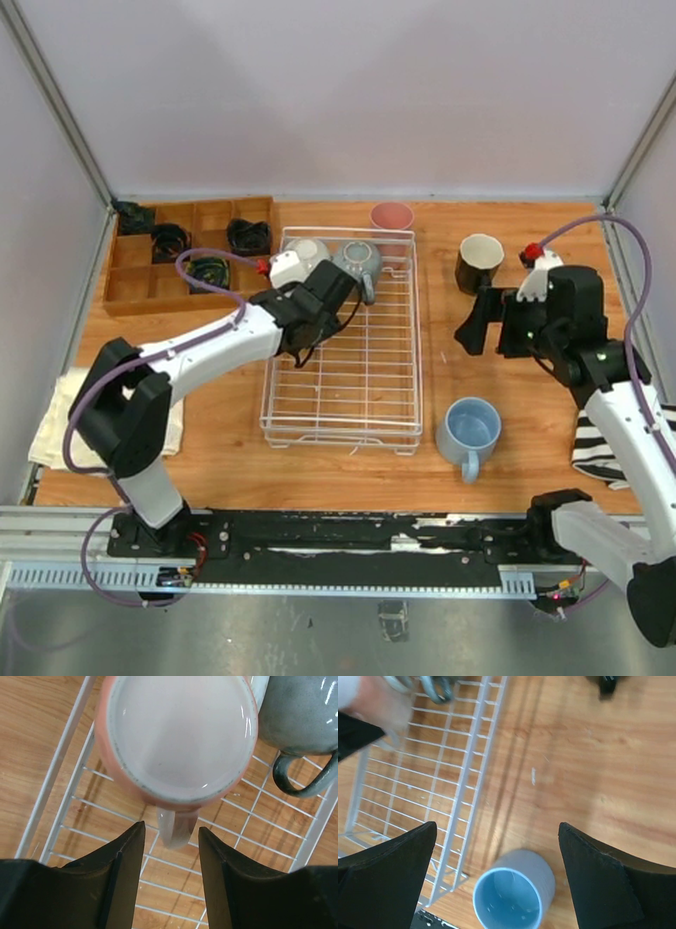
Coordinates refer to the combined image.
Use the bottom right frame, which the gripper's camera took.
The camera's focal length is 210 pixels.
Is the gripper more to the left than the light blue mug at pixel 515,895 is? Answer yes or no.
Yes.

